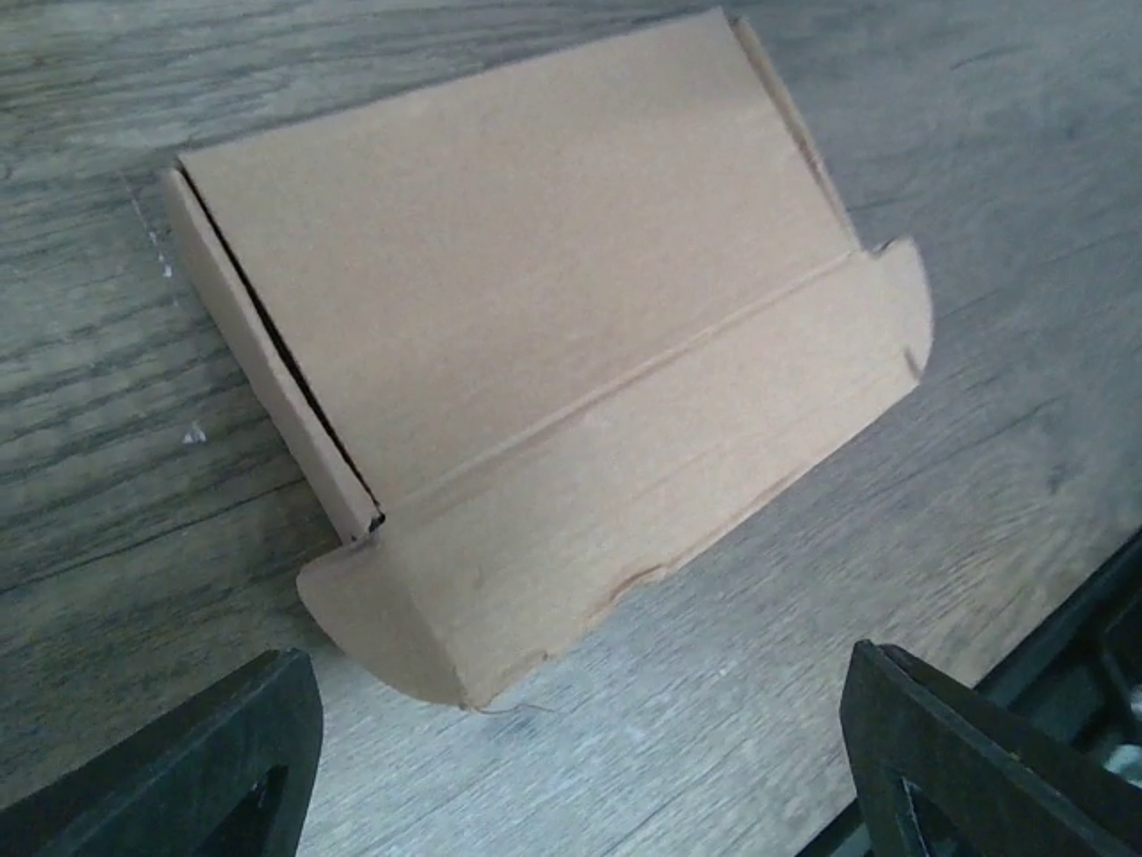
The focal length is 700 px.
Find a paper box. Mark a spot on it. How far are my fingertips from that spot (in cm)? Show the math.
Where the fingertips would meet: pixel (582, 689), depth: about 9.5 cm
Paper box: pixel (536, 340), depth: about 17.5 cm
Ahead = object depth - fingertip depth = 17.5 - 9.5 = 8.0 cm
Right of the fingertips: about -1.1 cm
Down from the fingertips: about -5.8 cm
Distance = sqrt(ahead^2 + right^2 + down^2) = sqrt(8.0^2 + (-1.1)^2 + (-5.8)^2) = 9.9 cm
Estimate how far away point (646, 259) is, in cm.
19.3
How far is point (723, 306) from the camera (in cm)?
20.0
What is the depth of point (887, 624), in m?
0.266
